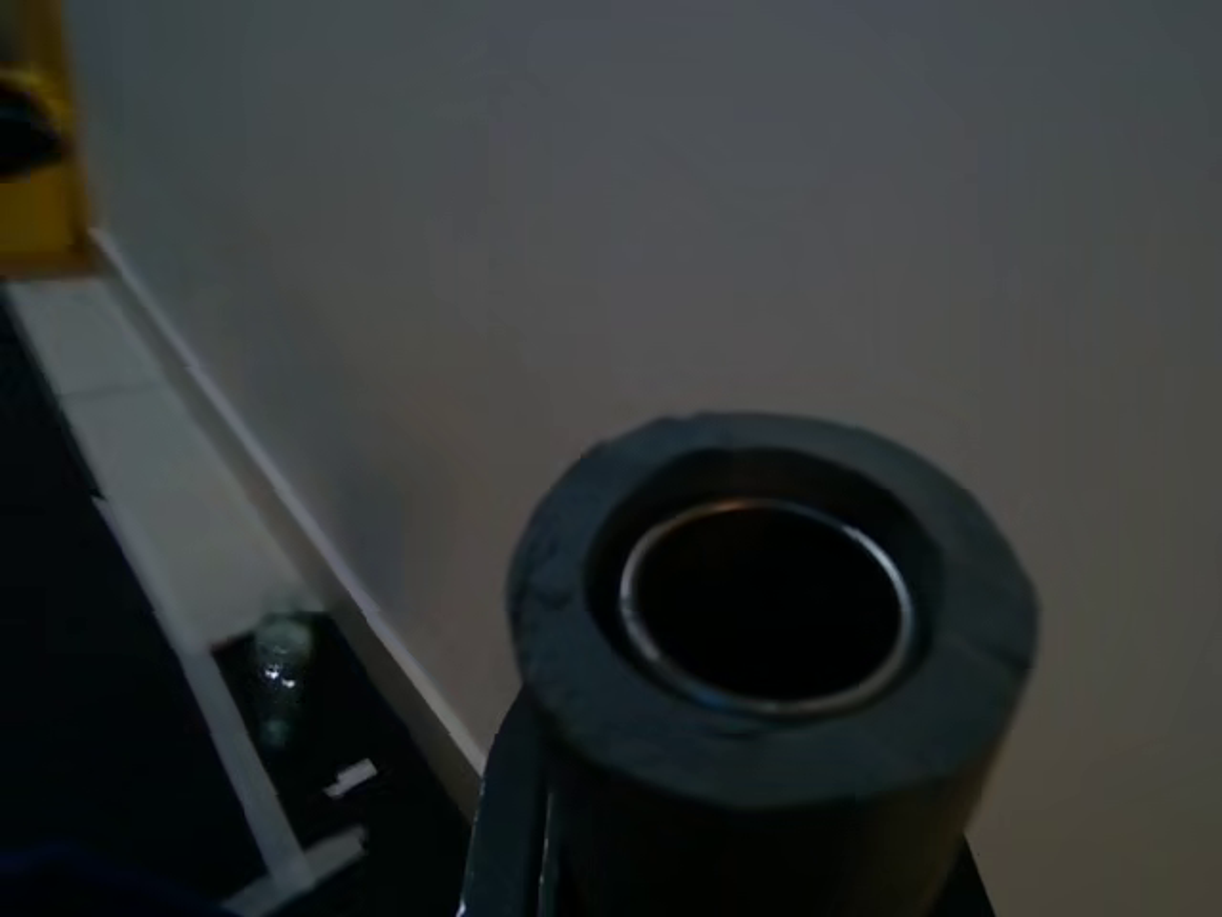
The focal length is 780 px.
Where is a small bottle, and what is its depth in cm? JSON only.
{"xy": [281, 635], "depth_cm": 86.9}
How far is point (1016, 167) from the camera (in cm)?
32.1
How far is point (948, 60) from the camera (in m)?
0.33
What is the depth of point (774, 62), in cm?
38.3
